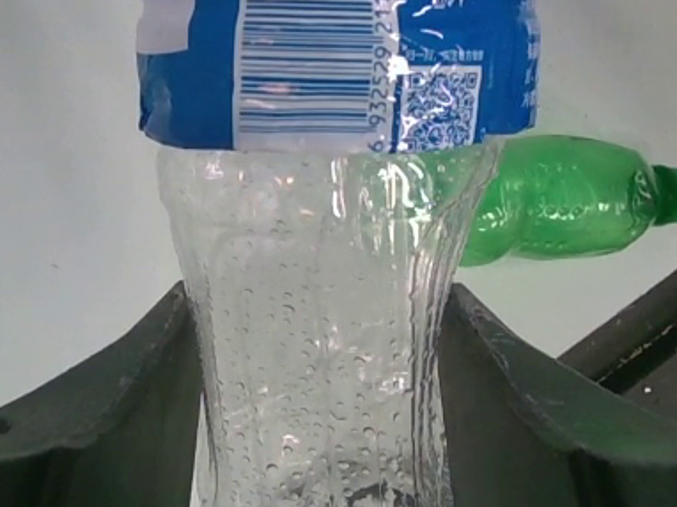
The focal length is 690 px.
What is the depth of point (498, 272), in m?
0.37
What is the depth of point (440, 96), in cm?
10.0
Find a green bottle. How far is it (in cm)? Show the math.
Pixel: (568, 195)
Opposite edges: (574, 137), (584, 254)
Span in the image = √((584 − 574)² + (254 − 137)²) = 117 px
Real span ≈ 5.5 cm
Depth = focal length × real span / span in the image = 690 × 5.5 / 117 = 32.4 cm
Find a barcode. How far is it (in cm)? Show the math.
Pixel: (316, 31)
Opposite edges: (236, 27), (397, 35)
Span in the image = √((397 − 236)² + (35 − 27)²) = 161 px
Real span ≈ 2.2 cm
Depth = focal length × real span / span in the image = 690 × 2.2 / 161 = 9.4 cm
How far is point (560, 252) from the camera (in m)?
0.32
